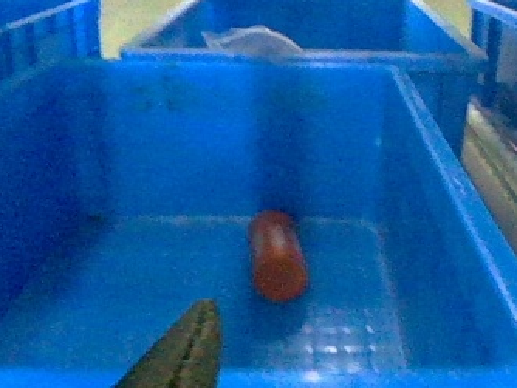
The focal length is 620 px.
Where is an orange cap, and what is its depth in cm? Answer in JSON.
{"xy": [277, 252], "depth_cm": 48.8}
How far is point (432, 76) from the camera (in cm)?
58.8
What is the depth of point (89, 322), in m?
0.471
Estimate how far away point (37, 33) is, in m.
0.779
